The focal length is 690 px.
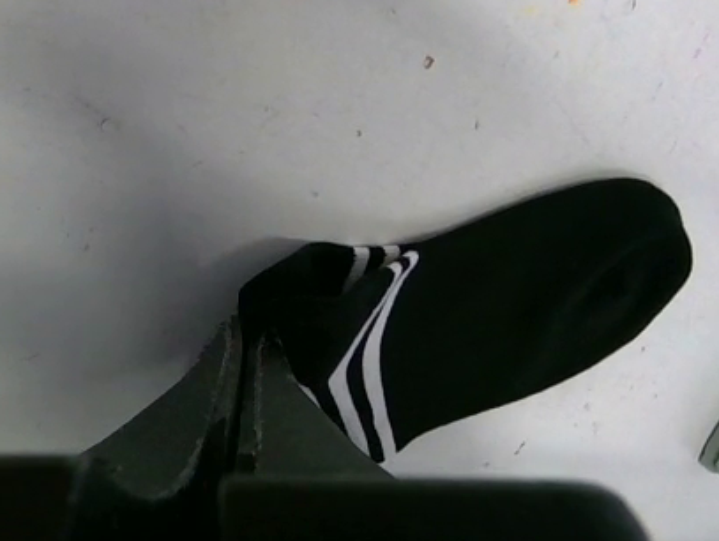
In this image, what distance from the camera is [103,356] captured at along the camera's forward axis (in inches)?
6.08

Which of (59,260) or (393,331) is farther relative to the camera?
(393,331)

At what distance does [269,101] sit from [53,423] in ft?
0.296

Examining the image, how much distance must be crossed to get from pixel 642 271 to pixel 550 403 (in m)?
0.064

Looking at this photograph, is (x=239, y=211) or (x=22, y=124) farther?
(x=239, y=211)

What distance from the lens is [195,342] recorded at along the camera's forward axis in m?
0.167

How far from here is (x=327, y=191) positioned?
0.542 ft

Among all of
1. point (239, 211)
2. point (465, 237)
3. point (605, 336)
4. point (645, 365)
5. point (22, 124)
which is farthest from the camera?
point (645, 365)

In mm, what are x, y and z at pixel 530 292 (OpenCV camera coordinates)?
(51, 7, 215)

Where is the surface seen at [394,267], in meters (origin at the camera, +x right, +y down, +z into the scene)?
(0.009, -0.001, 0.183)

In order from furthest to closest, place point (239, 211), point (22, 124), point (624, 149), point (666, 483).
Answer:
1. point (666, 483)
2. point (624, 149)
3. point (239, 211)
4. point (22, 124)

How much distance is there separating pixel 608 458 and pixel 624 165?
15.9 centimetres

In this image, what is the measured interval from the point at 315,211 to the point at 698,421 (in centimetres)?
27.1

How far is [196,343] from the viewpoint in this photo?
0.167 meters

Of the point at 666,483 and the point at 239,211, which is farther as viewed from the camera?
the point at 666,483

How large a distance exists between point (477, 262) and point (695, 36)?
90mm

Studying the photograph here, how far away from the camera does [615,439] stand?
1.042 ft

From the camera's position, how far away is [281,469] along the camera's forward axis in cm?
7.6

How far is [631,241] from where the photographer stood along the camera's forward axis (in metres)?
0.226

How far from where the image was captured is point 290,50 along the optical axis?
5.57 inches

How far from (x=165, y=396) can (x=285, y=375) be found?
0.068 feet

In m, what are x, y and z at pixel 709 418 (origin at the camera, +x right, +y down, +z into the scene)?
(0.170, 0.072, 0.360)

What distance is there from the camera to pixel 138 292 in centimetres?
15.1
